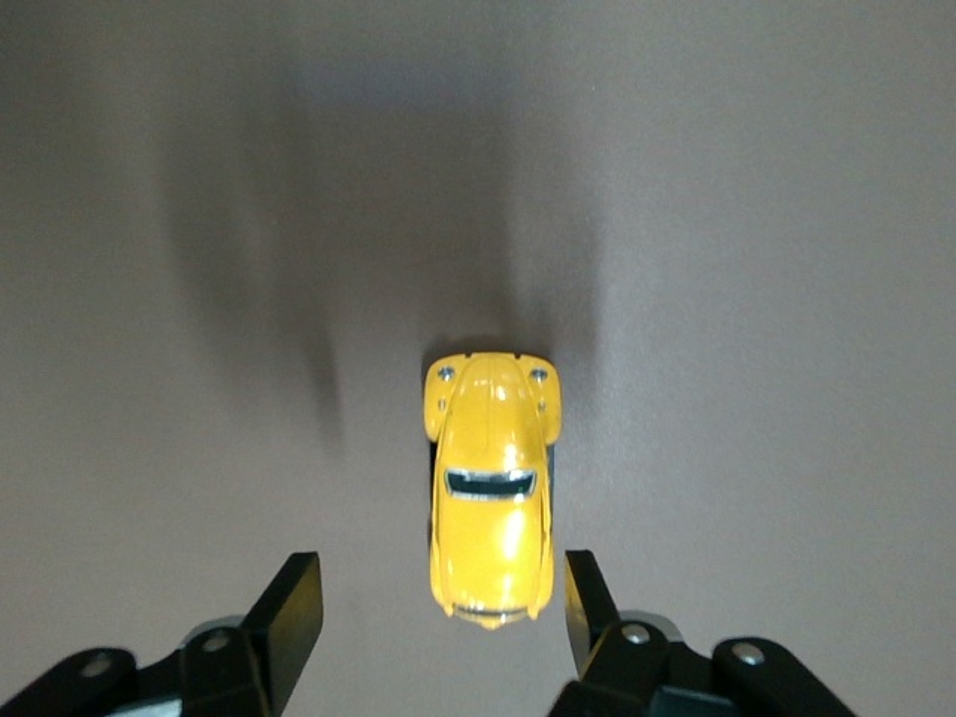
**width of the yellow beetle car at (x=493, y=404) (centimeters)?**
3.8

